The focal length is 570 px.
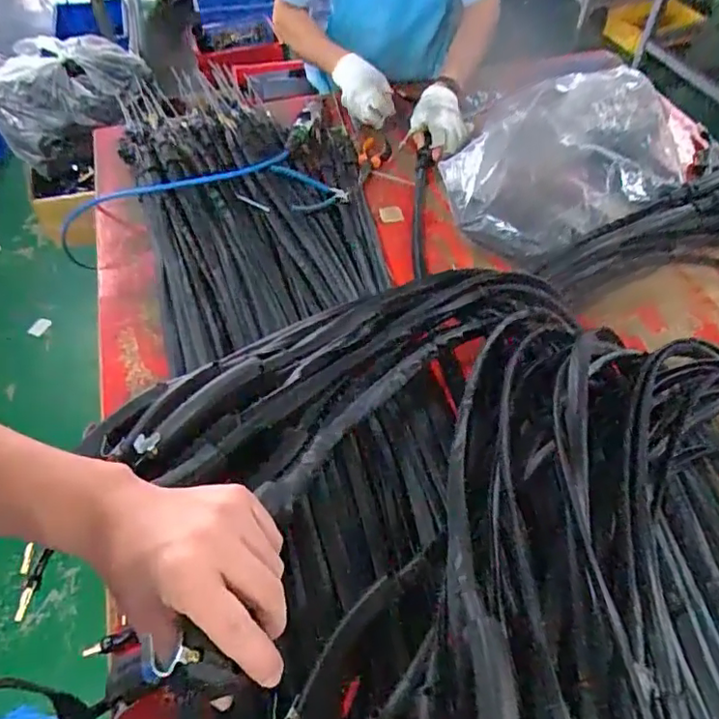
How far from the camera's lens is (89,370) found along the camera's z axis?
201.0 cm

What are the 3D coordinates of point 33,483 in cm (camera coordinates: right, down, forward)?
(-20.9, 8.0, 36.4)

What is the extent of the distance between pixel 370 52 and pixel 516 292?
826mm

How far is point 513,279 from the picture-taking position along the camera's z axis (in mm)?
782

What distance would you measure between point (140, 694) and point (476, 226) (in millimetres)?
785

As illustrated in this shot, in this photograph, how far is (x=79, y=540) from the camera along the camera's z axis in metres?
0.357

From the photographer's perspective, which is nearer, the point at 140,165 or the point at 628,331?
the point at 628,331

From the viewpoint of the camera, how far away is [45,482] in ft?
1.200

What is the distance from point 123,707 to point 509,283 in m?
0.660

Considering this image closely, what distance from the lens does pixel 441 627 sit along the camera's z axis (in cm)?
55.2

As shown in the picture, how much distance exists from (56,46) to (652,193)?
1.366m

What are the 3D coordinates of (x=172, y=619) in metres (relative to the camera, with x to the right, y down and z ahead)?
(-0.108, 0.150, 0.329)

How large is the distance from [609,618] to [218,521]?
1.406ft

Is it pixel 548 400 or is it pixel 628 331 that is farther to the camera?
pixel 628 331

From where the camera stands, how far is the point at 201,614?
1.021 ft

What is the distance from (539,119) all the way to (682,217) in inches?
11.61

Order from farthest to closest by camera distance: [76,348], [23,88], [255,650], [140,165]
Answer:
[76,348] > [23,88] > [140,165] > [255,650]

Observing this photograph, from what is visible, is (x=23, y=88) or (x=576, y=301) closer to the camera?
(x=576, y=301)

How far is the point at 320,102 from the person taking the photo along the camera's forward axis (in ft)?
4.022

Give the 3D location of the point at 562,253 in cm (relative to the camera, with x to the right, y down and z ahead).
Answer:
(33.8, -17.6, 94.4)

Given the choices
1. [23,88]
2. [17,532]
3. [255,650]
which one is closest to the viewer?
[255,650]

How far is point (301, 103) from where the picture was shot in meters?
1.244

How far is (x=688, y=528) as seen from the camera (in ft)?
2.187
